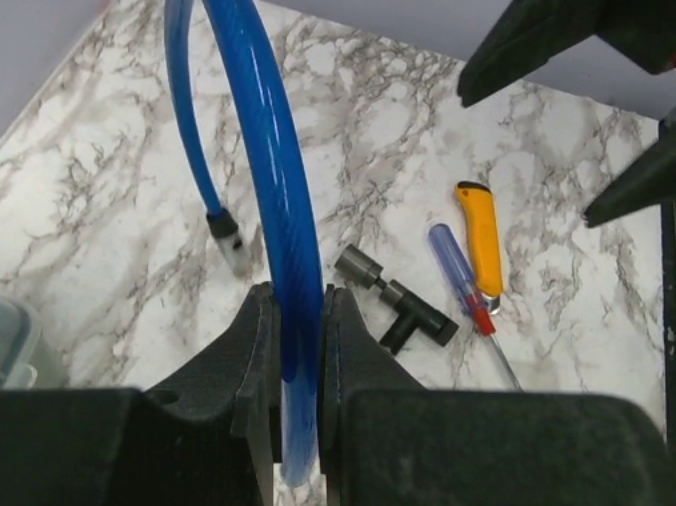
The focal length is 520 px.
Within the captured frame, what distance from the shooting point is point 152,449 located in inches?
1.49

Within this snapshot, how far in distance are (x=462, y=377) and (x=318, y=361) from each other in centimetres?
42.0

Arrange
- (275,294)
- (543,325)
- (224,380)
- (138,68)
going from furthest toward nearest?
(138,68)
(543,325)
(275,294)
(224,380)

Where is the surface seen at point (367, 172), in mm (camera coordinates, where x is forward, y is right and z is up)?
(573, 32, 89)

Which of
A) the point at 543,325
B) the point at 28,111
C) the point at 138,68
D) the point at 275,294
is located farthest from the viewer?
the point at 138,68

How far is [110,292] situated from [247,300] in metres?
0.40

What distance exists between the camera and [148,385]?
17.53 inches

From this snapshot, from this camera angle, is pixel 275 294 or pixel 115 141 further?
pixel 115 141

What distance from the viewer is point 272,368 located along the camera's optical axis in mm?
88

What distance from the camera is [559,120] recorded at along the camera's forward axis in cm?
64.6

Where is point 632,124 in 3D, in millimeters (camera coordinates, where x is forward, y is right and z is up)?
(660, 376, 164)

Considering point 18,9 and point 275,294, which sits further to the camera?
point 18,9

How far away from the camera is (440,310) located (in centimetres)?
51.0

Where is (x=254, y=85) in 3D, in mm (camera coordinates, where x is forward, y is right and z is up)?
(112, -18, 36)

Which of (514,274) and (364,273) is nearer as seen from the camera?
(364,273)

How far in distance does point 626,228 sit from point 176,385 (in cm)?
61.3

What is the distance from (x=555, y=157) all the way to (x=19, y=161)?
0.59 m

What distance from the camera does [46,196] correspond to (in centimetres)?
51.2

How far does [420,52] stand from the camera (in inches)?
26.43

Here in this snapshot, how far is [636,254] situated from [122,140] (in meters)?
0.57

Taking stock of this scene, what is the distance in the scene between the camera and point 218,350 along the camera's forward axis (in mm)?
96

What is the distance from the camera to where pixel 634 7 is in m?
0.22

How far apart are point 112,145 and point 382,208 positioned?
0.29 metres
